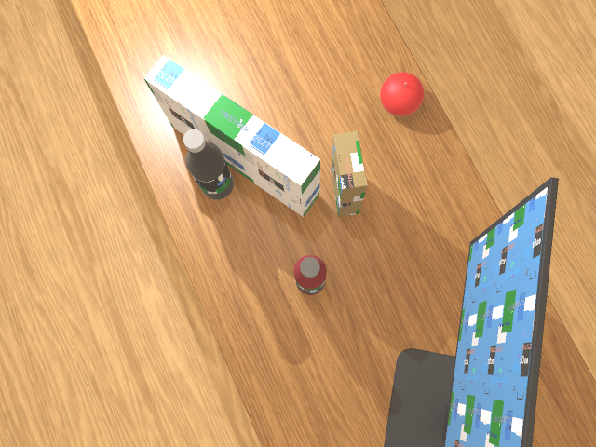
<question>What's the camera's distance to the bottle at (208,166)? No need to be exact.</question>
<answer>about 976 mm</answer>
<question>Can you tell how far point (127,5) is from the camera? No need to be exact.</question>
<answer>about 1223 mm</answer>
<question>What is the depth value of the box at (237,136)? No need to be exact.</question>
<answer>about 943 mm</answer>
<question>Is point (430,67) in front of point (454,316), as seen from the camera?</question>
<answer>nope</answer>
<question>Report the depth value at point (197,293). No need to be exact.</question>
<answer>about 1093 mm</answer>
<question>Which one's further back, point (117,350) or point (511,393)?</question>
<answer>point (117,350)</answer>
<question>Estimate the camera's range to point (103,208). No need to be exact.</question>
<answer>about 1862 mm</answer>
